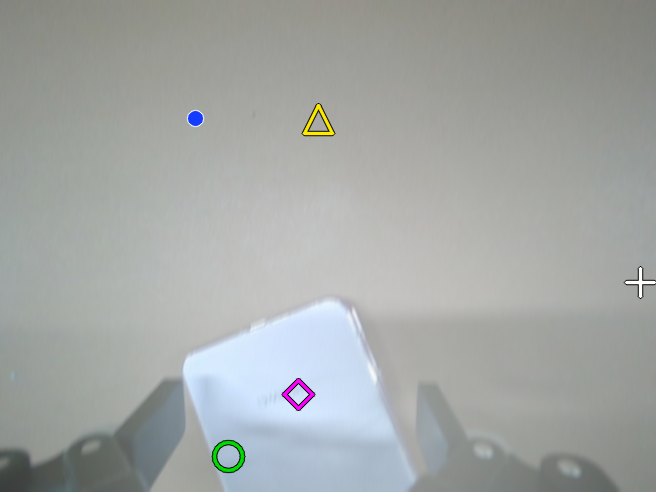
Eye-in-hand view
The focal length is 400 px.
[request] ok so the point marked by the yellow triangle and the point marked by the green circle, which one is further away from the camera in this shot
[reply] the point marked by the yellow triangle
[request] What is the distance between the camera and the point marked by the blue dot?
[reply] 18.9 centimeters
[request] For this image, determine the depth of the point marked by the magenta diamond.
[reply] 15.5 centimeters
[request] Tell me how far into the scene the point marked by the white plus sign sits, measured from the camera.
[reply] 16.4 centimeters
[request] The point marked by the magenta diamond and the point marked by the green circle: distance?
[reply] 3.8 centimeters
